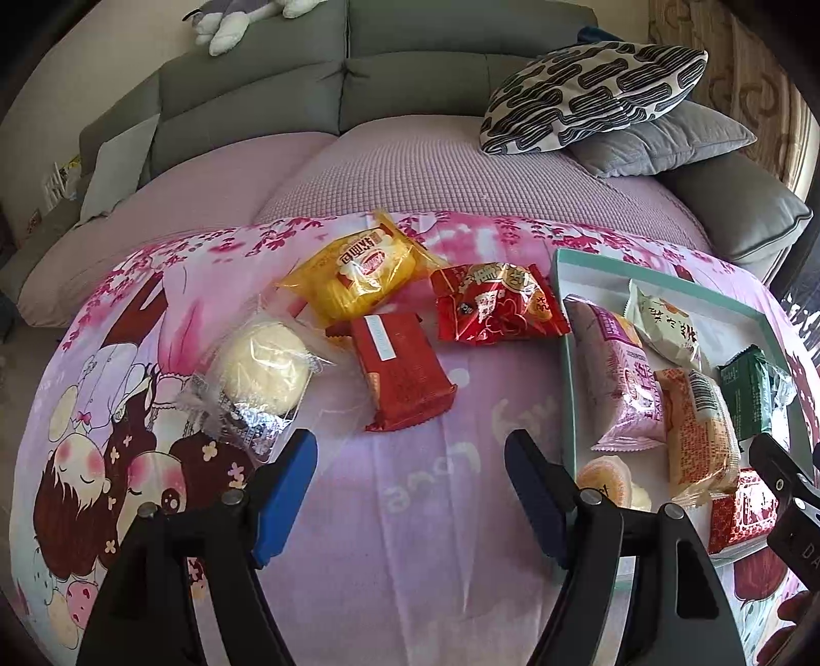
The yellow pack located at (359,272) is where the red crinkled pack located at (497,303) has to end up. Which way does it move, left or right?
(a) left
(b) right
(a) left
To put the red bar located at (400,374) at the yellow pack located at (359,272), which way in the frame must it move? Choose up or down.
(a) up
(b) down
(a) up
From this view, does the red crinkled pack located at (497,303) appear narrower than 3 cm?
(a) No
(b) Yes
(a) No
